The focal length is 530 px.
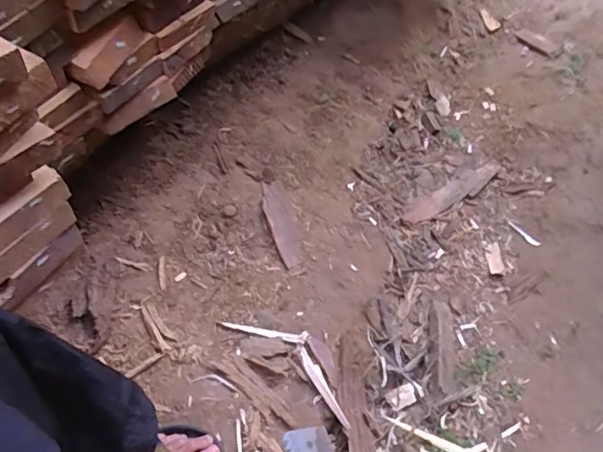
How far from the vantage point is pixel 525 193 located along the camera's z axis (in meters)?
1.156

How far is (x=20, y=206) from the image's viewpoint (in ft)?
1.628

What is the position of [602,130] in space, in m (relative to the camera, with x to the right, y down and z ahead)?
(0.647, -0.205, 1.158)

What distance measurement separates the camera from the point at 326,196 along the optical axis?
1048mm

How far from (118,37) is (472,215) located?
30.06 inches

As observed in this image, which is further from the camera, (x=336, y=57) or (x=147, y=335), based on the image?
(x=336, y=57)

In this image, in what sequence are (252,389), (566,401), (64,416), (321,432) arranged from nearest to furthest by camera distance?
(321,432)
(64,416)
(252,389)
(566,401)

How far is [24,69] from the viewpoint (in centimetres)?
41.2

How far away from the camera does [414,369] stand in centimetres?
88.8

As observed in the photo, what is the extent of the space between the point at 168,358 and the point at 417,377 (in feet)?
1.341

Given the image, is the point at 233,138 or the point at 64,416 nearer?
the point at 64,416

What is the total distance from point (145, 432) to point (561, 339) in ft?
2.325

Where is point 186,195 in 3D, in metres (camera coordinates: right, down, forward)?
(-0.208, -0.056, 0.946)

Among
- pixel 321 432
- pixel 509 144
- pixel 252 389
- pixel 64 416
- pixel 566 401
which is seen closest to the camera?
pixel 321 432

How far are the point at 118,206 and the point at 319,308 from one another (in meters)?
0.390

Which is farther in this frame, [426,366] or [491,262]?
[491,262]

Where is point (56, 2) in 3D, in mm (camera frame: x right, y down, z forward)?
(-269, -245, 567)

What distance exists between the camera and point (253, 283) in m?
0.876

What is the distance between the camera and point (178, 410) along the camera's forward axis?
2.409ft

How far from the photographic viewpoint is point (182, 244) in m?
0.898

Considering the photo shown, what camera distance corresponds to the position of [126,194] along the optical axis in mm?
931

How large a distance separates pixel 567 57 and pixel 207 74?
929 mm

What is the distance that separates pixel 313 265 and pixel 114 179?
0.388 meters
